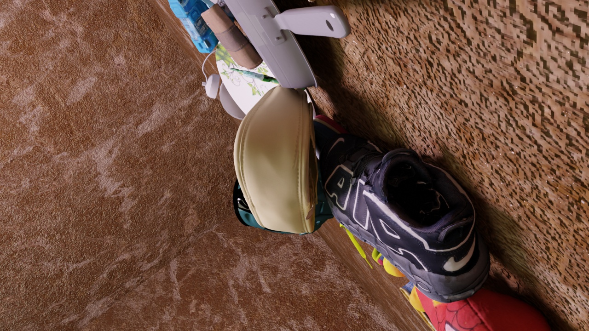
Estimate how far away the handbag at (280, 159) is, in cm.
57.5
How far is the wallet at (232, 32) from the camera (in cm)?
61.4
